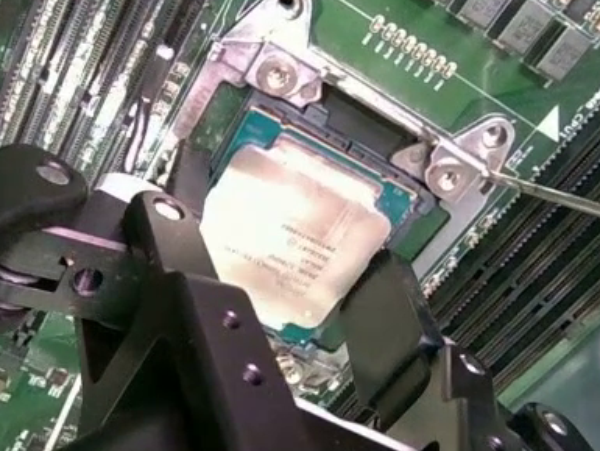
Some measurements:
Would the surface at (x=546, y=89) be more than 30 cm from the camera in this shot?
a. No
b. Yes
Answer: a
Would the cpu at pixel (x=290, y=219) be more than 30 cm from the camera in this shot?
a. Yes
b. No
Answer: b
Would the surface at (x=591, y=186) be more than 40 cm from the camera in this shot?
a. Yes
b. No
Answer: b
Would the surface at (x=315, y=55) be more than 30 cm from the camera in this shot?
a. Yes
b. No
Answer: b
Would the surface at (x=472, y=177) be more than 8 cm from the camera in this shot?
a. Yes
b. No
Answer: a
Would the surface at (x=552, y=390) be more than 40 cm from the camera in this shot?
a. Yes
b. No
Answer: b
